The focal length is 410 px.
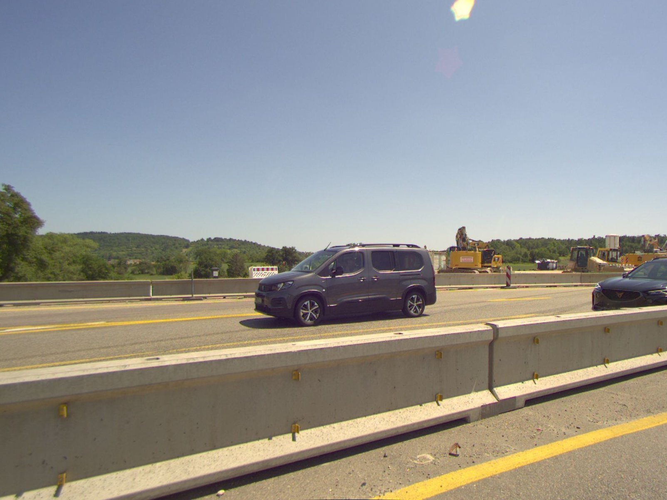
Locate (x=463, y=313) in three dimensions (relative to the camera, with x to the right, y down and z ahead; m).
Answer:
(3.39, 1.59, 10.48)

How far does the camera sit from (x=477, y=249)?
3985cm

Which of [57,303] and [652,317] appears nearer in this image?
[652,317]

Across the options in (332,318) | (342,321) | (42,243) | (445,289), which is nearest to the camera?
(342,321)

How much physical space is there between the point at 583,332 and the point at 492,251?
47.0 metres

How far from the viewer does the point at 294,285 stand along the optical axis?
30.4ft

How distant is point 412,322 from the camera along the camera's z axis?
8.94m

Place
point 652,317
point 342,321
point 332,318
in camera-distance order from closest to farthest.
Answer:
point 652,317 < point 342,321 < point 332,318

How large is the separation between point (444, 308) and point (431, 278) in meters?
1.27

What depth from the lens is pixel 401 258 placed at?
1063 cm

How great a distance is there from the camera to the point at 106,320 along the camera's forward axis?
9787mm

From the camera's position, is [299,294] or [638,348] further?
[299,294]

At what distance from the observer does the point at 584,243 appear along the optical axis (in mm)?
31567

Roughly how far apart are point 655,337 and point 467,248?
35.0 m

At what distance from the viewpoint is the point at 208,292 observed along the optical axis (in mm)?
17584

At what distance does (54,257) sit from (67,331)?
5064cm

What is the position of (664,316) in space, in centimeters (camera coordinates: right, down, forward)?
(477, 92, 564)

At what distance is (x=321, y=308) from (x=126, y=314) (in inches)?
204

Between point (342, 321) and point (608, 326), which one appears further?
point (342, 321)

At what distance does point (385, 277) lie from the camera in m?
10.2

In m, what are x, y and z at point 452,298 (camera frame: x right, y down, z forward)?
(4.30, 1.67, 14.53)

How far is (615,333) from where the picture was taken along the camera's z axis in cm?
494

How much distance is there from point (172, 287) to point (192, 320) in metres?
8.27
